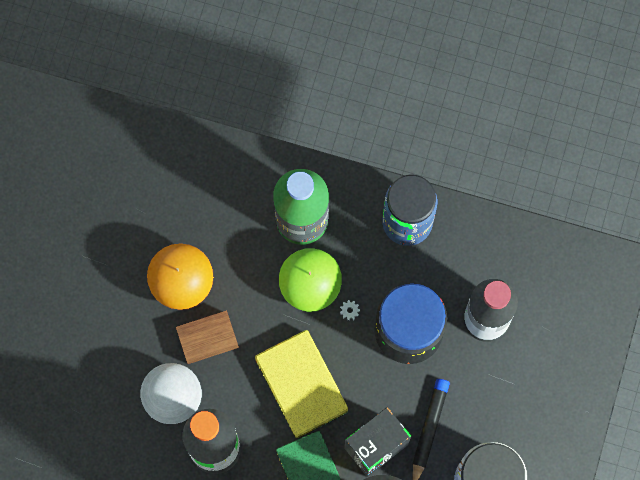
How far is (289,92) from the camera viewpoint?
3.193m

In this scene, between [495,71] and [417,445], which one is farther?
[495,71]

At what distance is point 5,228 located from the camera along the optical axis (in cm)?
249.3

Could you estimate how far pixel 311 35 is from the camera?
3212 millimetres

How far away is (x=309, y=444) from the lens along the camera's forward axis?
2.412 metres

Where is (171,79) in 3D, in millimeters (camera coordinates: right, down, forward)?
(-232, -250, 3198)

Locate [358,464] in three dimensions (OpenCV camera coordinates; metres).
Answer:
(0.045, 0.265, 2.415)

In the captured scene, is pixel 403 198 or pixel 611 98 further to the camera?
pixel 611 98

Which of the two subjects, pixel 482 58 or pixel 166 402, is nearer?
pixel 166 402

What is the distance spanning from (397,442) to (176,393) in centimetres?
26.3

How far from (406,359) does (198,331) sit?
250 mm

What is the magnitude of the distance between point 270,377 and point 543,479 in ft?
1.133

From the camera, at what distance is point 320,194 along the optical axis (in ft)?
7.737

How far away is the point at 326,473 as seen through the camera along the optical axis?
2.404 metres

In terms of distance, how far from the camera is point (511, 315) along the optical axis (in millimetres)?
2349

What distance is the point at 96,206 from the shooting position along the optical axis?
8.199 feet

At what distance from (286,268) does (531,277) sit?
0.301 meters
